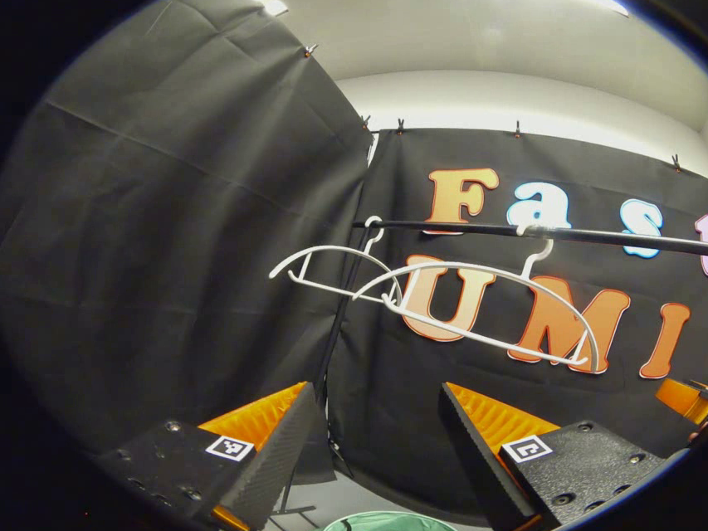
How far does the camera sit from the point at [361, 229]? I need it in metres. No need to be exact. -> Roughly 1.06 m.
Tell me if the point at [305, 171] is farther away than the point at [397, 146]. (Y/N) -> N
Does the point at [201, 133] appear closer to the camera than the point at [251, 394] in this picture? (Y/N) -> Y
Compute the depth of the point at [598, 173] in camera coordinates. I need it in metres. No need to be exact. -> The depth is 0.57 m.
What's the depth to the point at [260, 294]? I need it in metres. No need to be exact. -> Roughly 0.76 m.
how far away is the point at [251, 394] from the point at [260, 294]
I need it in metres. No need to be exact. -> About 0.40 m.
